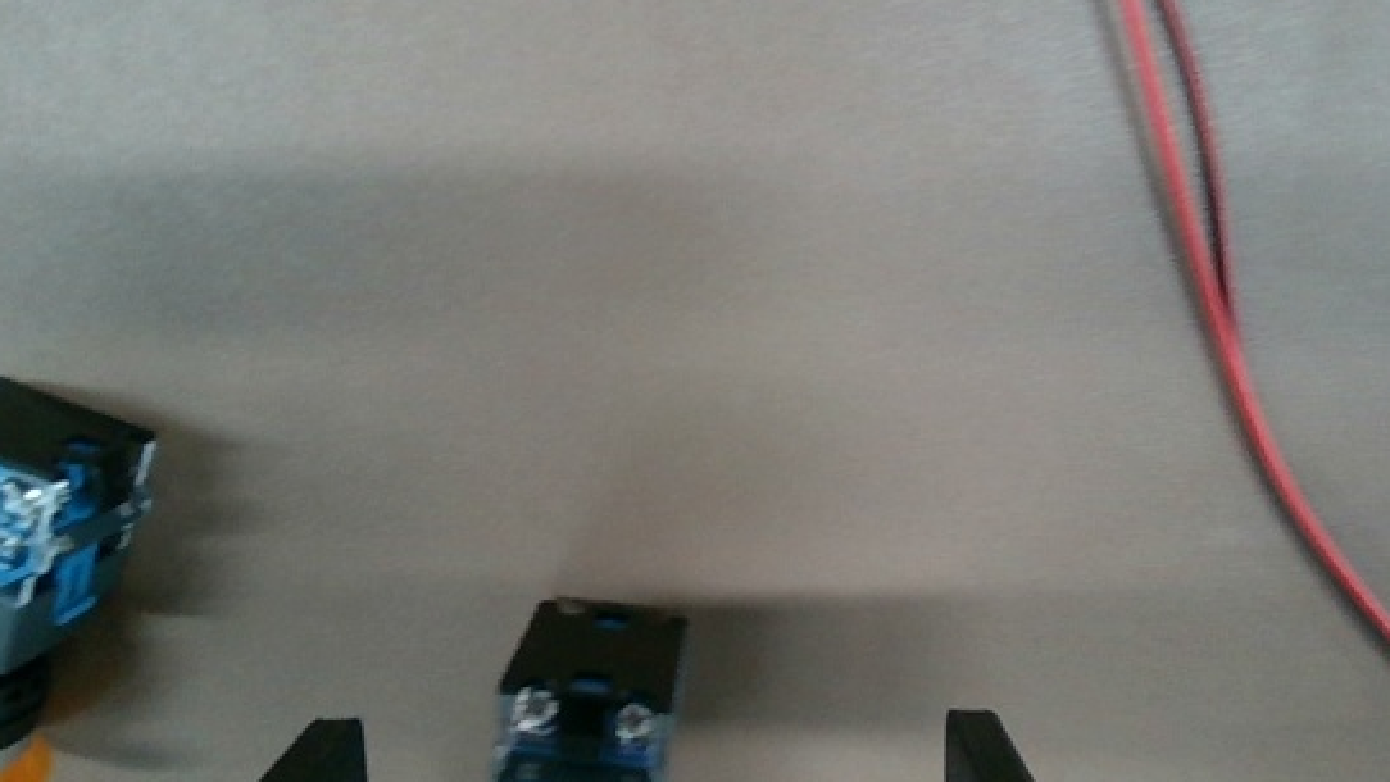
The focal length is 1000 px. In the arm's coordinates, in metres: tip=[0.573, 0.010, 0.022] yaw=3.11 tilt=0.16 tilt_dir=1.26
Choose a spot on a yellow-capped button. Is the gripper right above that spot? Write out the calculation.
Yellow-capped button: pixel (583, 749)
Going straight down, the gripper lands at: (661, 738)
Error right in the picture ≈ -0.013 m
Error up in the picture ≈ -0.001 m
Picture right, in the arm's axes = (cos(yaw), sin(yaw)) = (cos(3.11), sin(3.11)) = (-1.000, 0.032)
Picture up, in the arm's axes = (-sin(yaw), cos(yaw)) = (-0.032, -1.000)
Move = error right × picture right + error up × picture up = -0.013 × (-1.000, 0.032) + (-0.001) × (-0.032, -1.000) = (0.013, 0.001) m
Goal = tip + move = (0.573, 0.010) + (0.013, 0.001) = (0.586, 0.011) m
Distance to move = √(0.013² + 0.001²) = 0.013 m
Lined up (within 0.02 m)? 0.013 < 0.02, so yes
